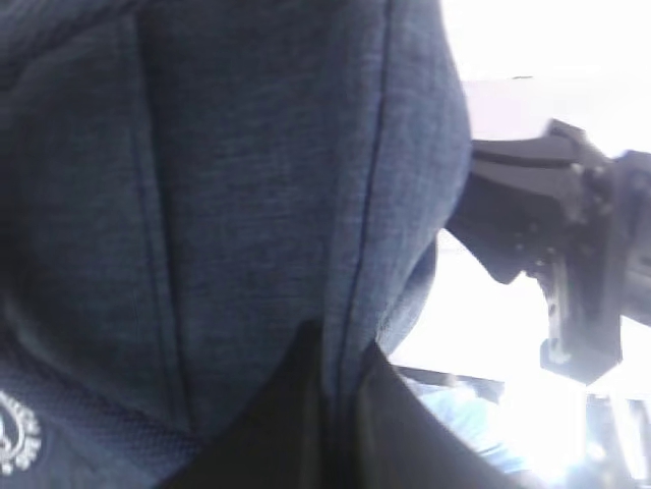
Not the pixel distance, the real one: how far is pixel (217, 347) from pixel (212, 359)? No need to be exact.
About 3 mm.
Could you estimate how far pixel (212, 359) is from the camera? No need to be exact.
Close to 124 mm.
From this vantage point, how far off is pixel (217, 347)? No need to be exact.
Around 123 mm.
